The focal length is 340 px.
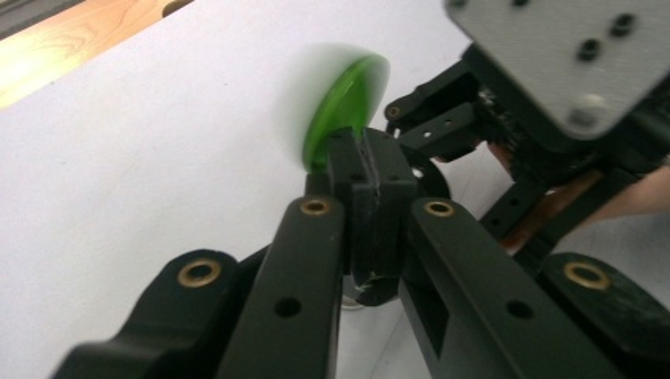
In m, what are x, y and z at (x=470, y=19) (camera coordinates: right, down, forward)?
(0.039, -0.050, 0.100)

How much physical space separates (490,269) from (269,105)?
234 millimetres

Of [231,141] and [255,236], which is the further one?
[231,141]

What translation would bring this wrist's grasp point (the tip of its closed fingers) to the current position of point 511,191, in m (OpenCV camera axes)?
(0.062, 0.005, 0.021)

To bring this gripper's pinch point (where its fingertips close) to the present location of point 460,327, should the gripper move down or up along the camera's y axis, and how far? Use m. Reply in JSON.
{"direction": "down", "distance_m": 0.029}

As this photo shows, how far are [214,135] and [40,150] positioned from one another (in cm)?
11.0

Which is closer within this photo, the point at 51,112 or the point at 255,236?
the point at 255,236

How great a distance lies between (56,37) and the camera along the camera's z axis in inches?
11.91

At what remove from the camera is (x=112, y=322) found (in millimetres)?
178

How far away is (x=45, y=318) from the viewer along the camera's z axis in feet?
0.574

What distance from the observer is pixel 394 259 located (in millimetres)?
92

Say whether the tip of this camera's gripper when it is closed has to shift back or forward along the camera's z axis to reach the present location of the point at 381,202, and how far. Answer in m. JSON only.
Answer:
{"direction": "back", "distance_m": 0.022}

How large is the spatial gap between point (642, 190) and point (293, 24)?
0.949 feet

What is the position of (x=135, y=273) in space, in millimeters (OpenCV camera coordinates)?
(-112, 47, 191)

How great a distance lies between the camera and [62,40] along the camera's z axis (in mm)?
301

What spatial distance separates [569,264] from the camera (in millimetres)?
64

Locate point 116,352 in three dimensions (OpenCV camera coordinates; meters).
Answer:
(-0.028, 0.021, 0.043)

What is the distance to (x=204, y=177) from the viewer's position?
0.745ft

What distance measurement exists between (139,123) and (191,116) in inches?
1.40

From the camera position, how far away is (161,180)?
0.728 ft

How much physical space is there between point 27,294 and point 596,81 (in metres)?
0.259

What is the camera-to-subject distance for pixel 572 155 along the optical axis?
4.53 inches

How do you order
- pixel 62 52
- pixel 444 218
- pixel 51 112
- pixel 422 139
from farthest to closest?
1. pixel 62 52
2. pixel 51 112
3. pixel 422 139
4. pixel 444 218

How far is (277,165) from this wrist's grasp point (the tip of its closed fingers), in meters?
0.139

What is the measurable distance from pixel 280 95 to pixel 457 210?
0.727 feet

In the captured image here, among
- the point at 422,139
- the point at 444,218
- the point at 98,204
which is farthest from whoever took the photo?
the point at 98,204

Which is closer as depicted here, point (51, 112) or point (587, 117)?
point (587, 117)
